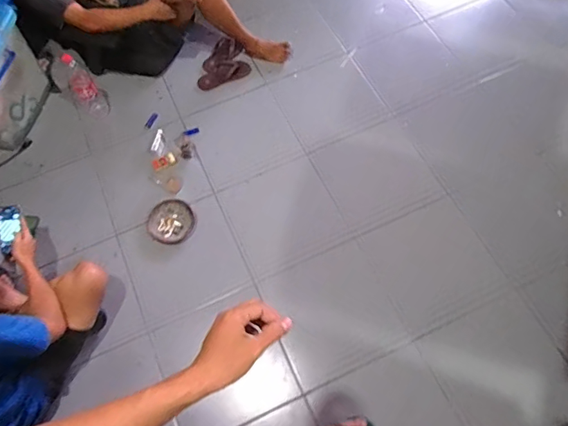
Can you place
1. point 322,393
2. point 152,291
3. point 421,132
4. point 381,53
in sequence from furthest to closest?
point 381,53
point 421,132
point 152,291
point 322,393

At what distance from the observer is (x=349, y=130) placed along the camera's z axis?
1837 millimetres

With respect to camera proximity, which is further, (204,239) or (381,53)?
(381,53)

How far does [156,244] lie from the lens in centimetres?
164.9

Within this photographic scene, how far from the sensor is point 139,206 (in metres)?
1.723

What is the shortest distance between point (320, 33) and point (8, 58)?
1.316 m

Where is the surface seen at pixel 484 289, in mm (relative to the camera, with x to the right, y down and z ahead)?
(672, 256, 1494)

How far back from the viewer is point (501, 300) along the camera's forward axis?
1.471 meters

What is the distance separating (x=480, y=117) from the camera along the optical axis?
6.082 ft

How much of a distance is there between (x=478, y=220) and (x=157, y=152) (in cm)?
126.1

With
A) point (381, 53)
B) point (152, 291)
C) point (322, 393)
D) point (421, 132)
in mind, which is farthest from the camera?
point (381, 53)

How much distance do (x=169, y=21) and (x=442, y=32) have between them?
1.227 meters

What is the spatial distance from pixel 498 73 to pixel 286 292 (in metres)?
1.339

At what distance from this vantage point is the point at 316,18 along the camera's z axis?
7.119 ft

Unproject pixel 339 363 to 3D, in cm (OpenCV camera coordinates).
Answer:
(18.2, 49.7, 146.3)

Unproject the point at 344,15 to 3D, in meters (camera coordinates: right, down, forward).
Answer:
(0.296, -0.969, 2.176)

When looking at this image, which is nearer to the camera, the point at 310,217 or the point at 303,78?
the point at 310,217

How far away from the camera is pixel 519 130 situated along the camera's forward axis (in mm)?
1804

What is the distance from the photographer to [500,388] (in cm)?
135.8

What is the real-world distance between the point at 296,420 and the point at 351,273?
0.517 metres

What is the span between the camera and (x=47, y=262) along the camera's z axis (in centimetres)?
161.0

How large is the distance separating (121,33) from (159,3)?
9.87 inches

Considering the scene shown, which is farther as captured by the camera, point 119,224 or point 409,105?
point 409,105
